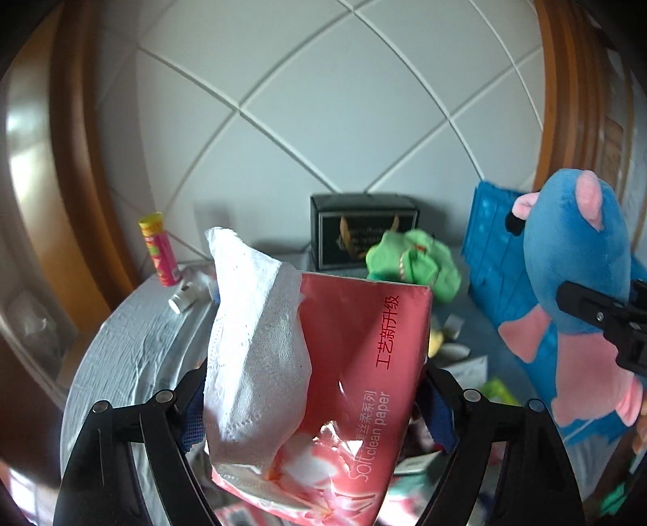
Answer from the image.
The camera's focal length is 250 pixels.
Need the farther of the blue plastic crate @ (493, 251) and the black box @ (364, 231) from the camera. the black box
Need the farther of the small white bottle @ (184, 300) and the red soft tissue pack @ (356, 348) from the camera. the small white bottle
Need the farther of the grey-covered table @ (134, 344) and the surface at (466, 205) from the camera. the surface at (466, 205)
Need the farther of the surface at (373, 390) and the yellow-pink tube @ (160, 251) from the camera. the yellow-pink tube @ (160, 251)
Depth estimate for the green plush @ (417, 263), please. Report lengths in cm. around 50.7cm
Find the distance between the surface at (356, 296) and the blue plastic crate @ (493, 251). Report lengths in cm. around 49.6cm
